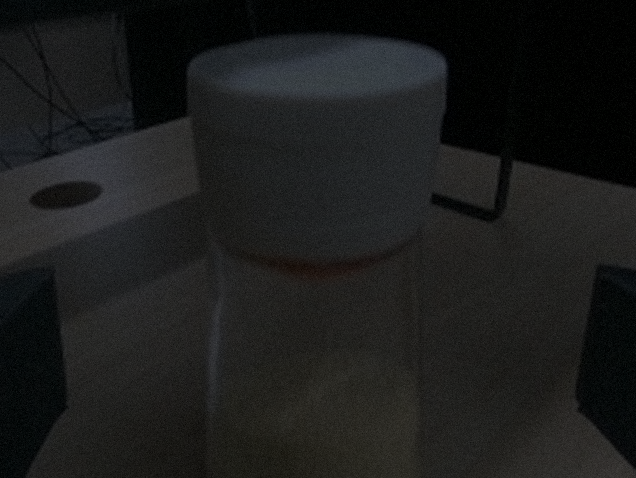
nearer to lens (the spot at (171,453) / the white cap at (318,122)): the white cap at (318,122)
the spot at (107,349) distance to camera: 0.319 metres
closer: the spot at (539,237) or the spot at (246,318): the spot at (246,318)
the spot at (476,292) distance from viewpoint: 0.364 metres
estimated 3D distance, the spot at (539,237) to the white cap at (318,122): 0.331 metres
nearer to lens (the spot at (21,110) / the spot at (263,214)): the spot at (263,214)
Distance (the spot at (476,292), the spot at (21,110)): 1.299 metres
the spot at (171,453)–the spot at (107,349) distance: 0.086 metres
